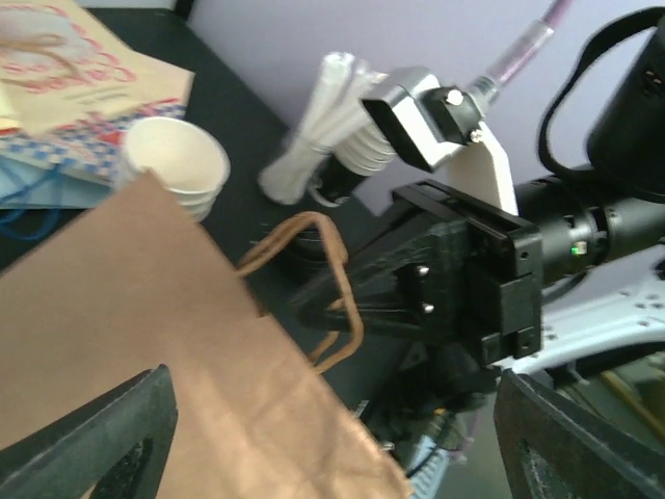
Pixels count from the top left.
Query: how far away is the spot at pixel (114, 320) from the camera in this shot
Measure in cm.
Result: 24.1
Query: Need the farther of the spot at pixel (431, 108) and the spot at pixel (618, 394) from the camera.
Result: spot at pixel (618, 394)
Query: Which is further into the scene, the spot at pixel (611, 271) or the spot at pixel (140, 88)?
Result: spot at pixel (611, 271)
